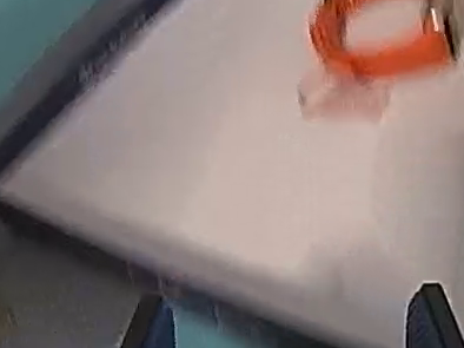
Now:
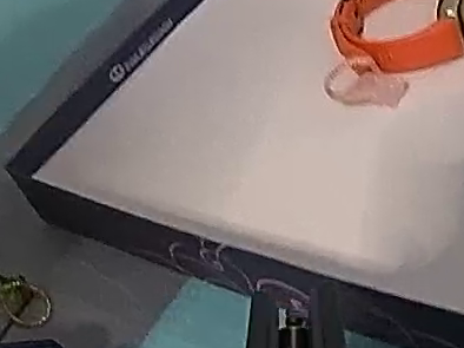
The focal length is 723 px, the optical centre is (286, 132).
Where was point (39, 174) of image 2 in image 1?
[5, 182]
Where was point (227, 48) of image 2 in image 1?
[204, 50]
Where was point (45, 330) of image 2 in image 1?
out of view
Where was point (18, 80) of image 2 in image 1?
out of view
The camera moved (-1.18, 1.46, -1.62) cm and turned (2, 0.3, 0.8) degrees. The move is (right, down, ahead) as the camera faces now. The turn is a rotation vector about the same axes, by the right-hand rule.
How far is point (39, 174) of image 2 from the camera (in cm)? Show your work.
Match in image 1: (5, 182)
Lens distortion: too large to triangulate
Depth by eye ~ 29.9 cm
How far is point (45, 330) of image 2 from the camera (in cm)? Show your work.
Match in image 1: out of view, so can't triangulate
Depth by eye ~ 25.6 cm
